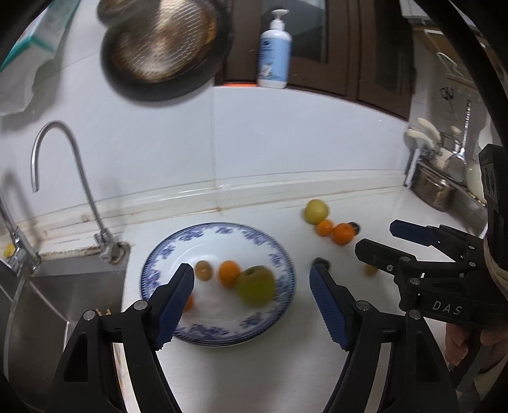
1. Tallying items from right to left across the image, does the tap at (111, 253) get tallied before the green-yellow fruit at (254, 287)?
no
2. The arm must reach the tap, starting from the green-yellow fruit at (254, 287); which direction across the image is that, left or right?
left
